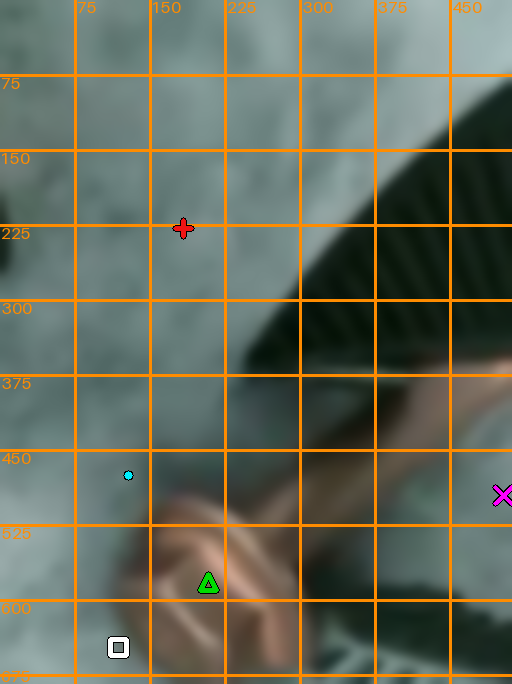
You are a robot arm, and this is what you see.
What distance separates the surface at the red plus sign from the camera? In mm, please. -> It's about 116 millimetres away.
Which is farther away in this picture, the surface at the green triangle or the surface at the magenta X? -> The surface at the magenta X is further.
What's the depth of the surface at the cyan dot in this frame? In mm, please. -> Roughly 108 millimetres.
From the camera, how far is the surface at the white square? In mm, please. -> Its depth is about 103 millimetres.
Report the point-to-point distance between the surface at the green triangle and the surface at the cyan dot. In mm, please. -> About 15 millimetres.
